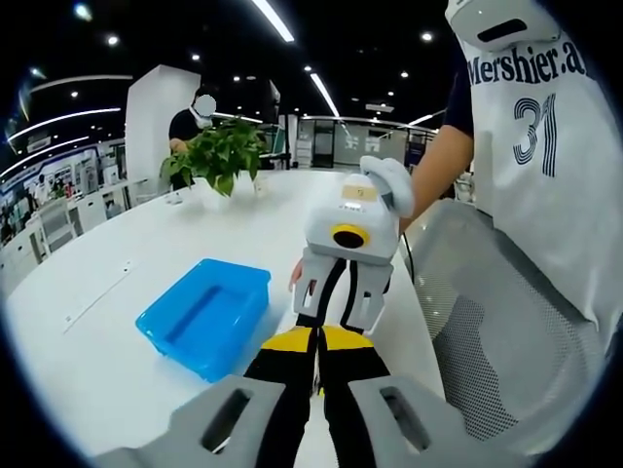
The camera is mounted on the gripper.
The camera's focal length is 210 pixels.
**Along the viewing direction, how far away is pixel x=249, y=283? (in centimeters) Reply in plain English.**
I'd estimate 28.8 cm.

**Along the viewing direction, how far away is pixel x=311, y=292? (in centimeters) Reply in plain English.**
I'd estimate 18.5 cm.

**Along the viewing direction, how far away is pixel x=222, y=168? (in centimeters) Reply in plain English.**
I'd estimate 60.9 cm.

**Along the viewing direction, how far away is pixel x=144, y=182? (in centimeters) Reply in plain English.**
I'd estimate 202.5 cm.

**Along the viewing direction, how far away is pixel x=393, y=229? (in centimeters) Reply in plain English.**
I'd estimate 14.7 cm.

**Along the viewing direction, how far away is pixel x=176, y=294? (in centimeters) Reply in plain English.**
I'd estimate 23.1 cm.

**Say the depth of pixel x=158, y=251. (in centimeters) Reply in plain English.**
Around 40.4 cm.

